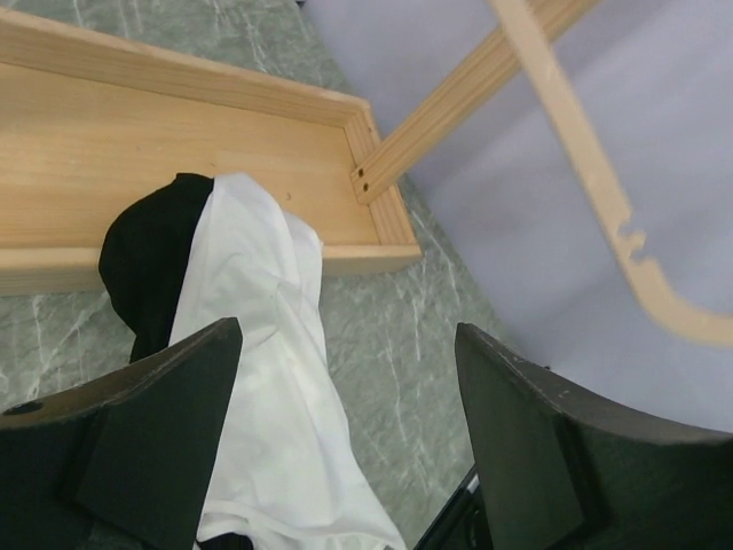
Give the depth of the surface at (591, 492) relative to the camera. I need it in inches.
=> Its depth is about 2.4in.
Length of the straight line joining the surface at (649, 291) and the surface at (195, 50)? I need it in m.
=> Estimated: 0.554m.
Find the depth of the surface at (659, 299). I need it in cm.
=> Around 21.9cm.
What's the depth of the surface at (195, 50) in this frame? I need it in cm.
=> Around 54.4cm.
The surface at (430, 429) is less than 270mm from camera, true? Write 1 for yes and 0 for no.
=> 0
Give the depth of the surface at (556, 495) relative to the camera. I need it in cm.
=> It's roughly 7.1cm from the lens.
